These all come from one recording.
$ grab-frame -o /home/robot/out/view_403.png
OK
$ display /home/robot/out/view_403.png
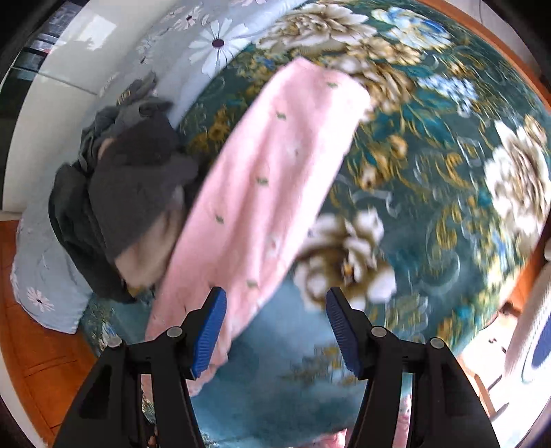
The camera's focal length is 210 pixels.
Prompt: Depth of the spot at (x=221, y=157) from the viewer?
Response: 28.8 centimetres

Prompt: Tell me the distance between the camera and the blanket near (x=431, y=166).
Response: 22.6 centimetres

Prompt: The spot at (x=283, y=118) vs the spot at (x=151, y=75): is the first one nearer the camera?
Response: Yep

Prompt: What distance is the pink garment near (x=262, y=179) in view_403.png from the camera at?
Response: 27.6 centimetres

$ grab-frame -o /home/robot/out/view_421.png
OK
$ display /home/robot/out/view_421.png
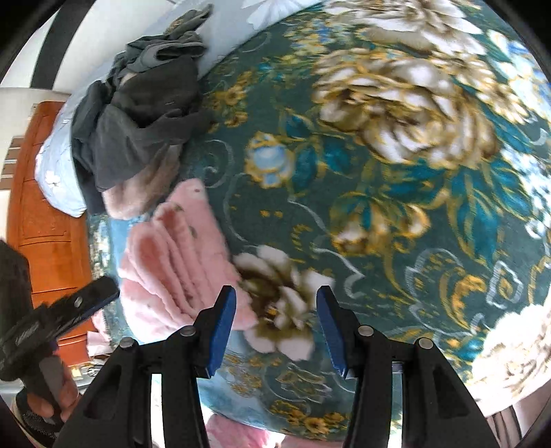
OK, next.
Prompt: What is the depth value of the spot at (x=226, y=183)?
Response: 28.6 centimetres

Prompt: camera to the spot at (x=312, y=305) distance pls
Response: 23.4 centimetres

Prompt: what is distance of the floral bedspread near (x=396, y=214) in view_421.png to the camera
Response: 18.3 centimetres

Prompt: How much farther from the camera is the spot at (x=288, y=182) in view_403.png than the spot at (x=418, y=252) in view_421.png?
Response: 10.3 centimetres

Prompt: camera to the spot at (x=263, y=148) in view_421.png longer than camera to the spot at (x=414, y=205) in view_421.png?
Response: Yep

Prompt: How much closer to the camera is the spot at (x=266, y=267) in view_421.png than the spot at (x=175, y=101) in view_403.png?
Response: 10.8 centimetres

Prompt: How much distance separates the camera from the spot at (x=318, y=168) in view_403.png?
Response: 26.3 centimetres

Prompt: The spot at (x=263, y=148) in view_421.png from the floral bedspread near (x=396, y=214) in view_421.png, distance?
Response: 17.7 centimetres

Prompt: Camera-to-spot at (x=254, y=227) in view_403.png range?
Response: 29.0 centimetres

